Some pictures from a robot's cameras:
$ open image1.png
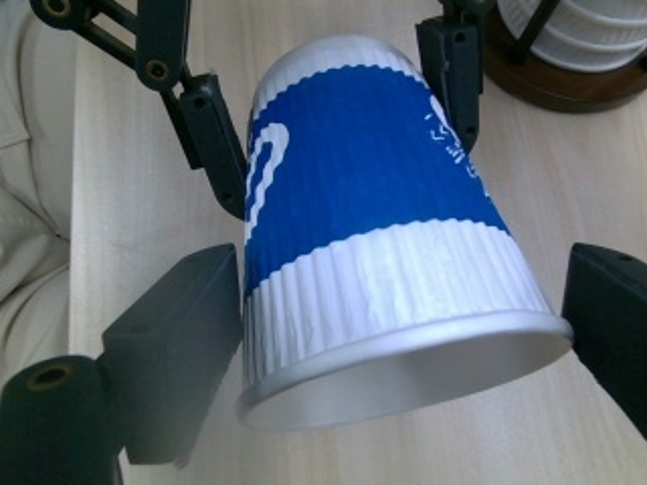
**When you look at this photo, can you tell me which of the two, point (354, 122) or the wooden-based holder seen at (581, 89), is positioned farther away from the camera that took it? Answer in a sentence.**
The wooden-based holder seen at (581, 89) is the more distant one.

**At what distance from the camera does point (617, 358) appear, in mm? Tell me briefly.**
Somewhere near 73 millimeters.

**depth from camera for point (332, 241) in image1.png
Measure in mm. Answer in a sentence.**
It's 82 millimeters away.

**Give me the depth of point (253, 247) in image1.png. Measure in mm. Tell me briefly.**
About 92 millimeters.

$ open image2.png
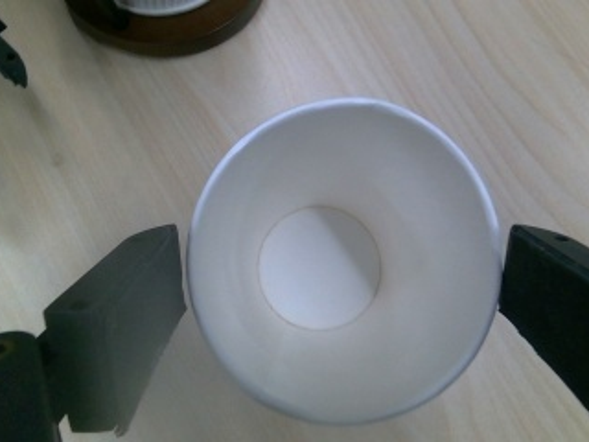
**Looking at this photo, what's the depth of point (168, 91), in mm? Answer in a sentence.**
It's roughly 200 millimeters from the lens.

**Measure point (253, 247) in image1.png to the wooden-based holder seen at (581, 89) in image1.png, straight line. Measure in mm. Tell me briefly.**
Best guess: 182 millimeters.

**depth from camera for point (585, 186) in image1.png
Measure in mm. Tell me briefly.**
196 millimeters or so.

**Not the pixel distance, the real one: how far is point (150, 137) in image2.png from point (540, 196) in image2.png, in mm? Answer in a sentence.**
That's roughly 195 millimeters.

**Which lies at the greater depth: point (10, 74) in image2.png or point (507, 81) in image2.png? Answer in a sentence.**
Point (507, 81) in image2.png is further away.

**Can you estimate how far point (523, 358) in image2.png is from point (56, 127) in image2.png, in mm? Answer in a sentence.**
I'd say 248 millimeters.

